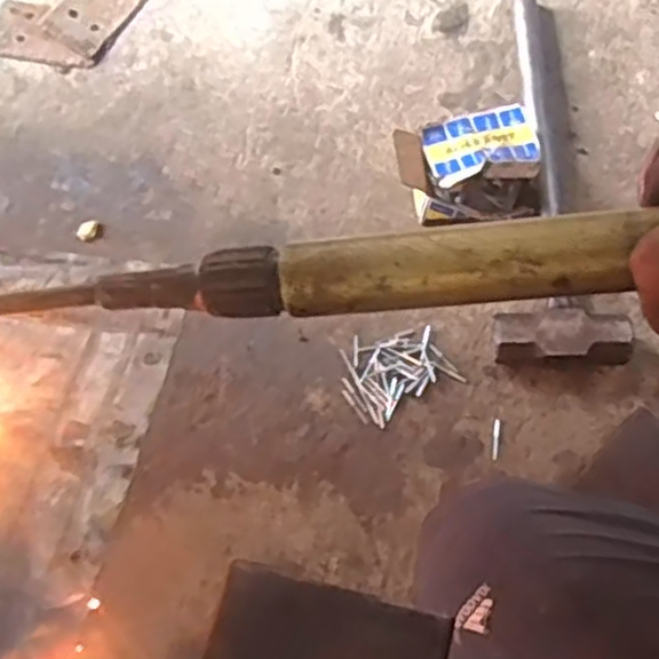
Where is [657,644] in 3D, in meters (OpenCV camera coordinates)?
(0.191, 0.184, 0.450)

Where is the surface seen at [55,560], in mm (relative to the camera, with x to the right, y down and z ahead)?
(-112, 96, 346)

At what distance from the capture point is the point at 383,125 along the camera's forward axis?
97.9 cm

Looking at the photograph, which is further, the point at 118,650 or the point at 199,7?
the point at 199,7

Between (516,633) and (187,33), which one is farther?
(187,33)

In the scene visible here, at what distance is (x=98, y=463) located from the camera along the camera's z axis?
0.371 meters

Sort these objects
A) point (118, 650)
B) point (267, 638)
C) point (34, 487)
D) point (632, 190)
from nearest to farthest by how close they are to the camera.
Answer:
point (267, 638) → point (34, 487) → point (118, 650) → point (632, 190)

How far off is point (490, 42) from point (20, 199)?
0.590 m

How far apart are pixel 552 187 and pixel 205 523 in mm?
520

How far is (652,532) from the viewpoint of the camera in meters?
0.515

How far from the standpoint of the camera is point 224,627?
329 millimetres

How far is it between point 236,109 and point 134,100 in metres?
0.123

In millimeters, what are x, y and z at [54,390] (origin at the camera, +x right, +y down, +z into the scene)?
(-127, 29, 393)

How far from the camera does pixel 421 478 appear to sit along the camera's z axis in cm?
84.7

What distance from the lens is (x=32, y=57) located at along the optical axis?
1049 millimetres

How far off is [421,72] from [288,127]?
0.175 metres

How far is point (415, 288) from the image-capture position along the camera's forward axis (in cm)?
27.8

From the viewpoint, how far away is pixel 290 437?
2.879 ft

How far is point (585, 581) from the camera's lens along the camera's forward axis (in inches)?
18.86

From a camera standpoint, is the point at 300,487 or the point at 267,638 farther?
the point at 300,487

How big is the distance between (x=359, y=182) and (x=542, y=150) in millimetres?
213

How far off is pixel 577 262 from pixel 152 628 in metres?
0.700

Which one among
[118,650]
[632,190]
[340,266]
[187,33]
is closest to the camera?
[340,266]
